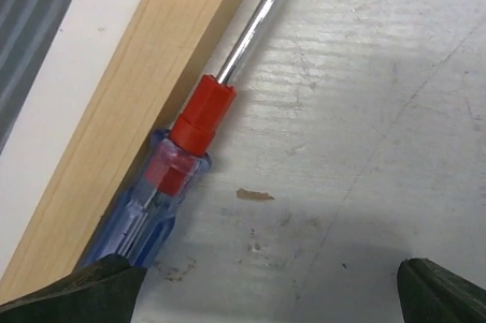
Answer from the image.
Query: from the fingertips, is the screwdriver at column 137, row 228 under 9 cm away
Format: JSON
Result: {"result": true}
